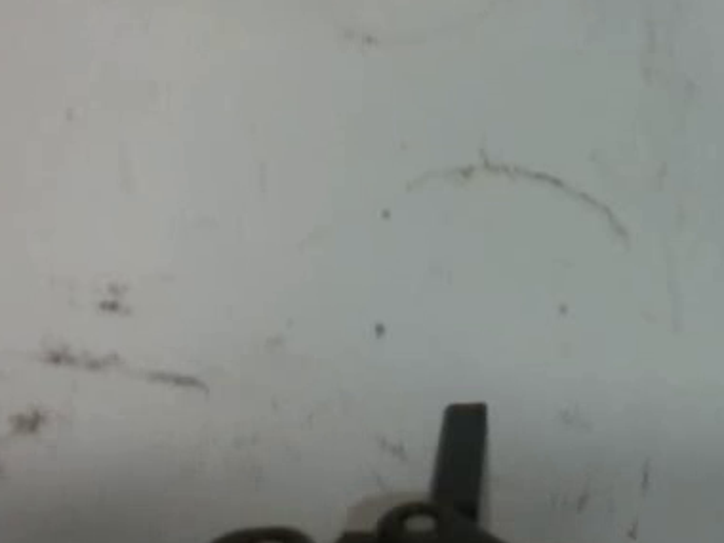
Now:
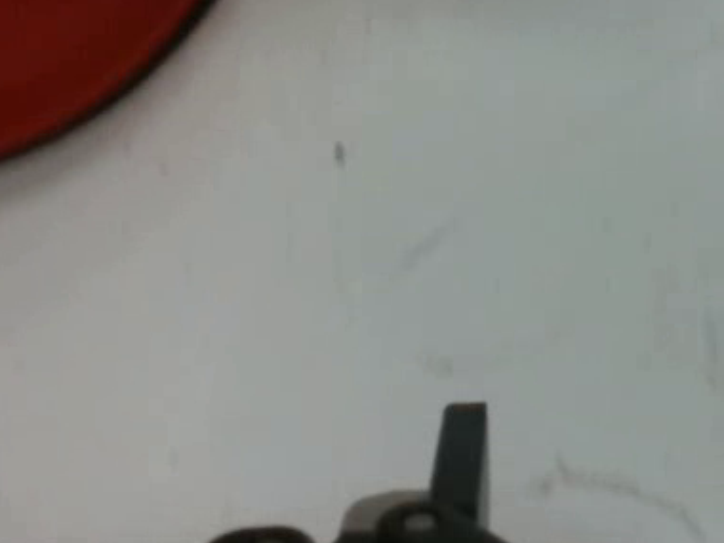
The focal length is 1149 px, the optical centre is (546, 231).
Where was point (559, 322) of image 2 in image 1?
[484, 7]
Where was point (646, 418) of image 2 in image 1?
[571, 117]
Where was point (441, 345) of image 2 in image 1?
[356, 23]
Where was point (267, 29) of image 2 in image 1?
out of view
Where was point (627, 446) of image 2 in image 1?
[549, 146]
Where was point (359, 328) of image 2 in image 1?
out of view
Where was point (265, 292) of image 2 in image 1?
out of view
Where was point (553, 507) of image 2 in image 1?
[468, 207]
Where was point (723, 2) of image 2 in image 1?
out of view
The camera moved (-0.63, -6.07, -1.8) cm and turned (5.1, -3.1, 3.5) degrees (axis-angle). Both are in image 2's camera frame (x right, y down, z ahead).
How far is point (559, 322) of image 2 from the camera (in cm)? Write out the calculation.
In image 1: (484, 7)
Lens distortion: small
With the camera's turn undone = (484, 7) rotated by (-5.1, 3.1, -3.5) degrees = (536, 114)
Shift in y = 114 − 322 = -208 px
Pixels from centre = 114 − 231 = -117 px
Depth = (focal length × move down − pixels from centre × move ahead) ÷ shift = (1149 × (-6.07) − (-117) × (-1.8)) ÷ (-208) = (-6974.43 − 210.6) ÷ (-208) = -7185.03 ÷ (-208) = 34.5 cm
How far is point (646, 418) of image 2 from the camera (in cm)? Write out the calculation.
In image 1: (571, 117)
Lens distortion: small
With the camera's turn undone = (571, 117) rotated by (-5.1, 3.1, -3.5) degrees = (629, 216)
Shift in y = 216 − 418 = -202 px
Pixels from centre = 216 − 231 = -15 px
Depth = (focal length × move down − pixels from centre × move ahead) ÷ shift = (1149 × (-6.07) − (-15) × (-1.8)) ÷ (-202) = (-6974.43 − 27) ÷ (-202) = -7001.43 ÷ (-202) = 34.7 cm
